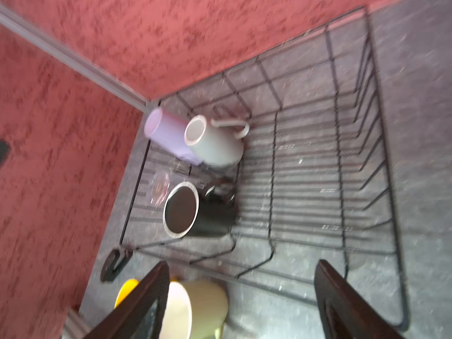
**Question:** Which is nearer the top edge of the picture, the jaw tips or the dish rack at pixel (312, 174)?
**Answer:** The dish rack at pixel (312, 174) is nearer the top of the picture than the jaw tips.

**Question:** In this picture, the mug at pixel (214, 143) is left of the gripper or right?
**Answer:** I'm going with left.

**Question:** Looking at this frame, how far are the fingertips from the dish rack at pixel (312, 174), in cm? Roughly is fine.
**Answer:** 27 cm, roughly.

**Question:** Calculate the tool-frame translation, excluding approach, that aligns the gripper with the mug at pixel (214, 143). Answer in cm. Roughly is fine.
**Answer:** It's 5 cm left and 4 cm down.

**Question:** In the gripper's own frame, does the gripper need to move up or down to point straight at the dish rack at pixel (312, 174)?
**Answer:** You'd move down.

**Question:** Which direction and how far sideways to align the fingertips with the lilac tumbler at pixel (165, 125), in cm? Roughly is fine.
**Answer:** 15 cm left, more or less.

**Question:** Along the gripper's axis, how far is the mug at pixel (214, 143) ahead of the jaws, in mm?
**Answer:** Approximately 257 mm.

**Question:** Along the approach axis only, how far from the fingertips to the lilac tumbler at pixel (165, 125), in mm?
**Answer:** 304 mm or so.

